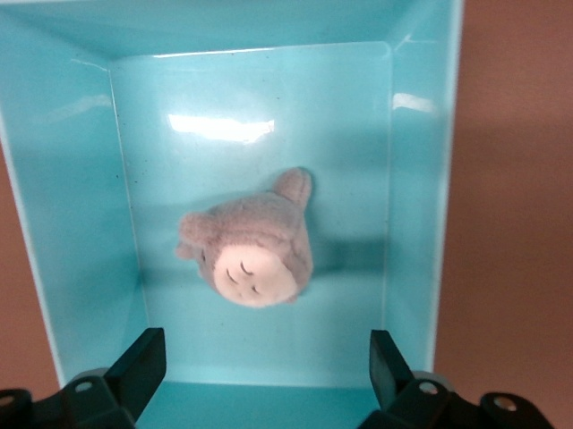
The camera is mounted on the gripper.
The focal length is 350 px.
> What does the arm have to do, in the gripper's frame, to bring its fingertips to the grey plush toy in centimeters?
Left by 1.3cm / up by 3.8cm / forward by 5.2cm.
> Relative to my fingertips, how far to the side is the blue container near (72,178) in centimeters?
Left by 13.8cm.
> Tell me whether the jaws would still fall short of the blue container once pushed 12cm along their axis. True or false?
False.
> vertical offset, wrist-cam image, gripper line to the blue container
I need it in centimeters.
Up by 8.3cm.
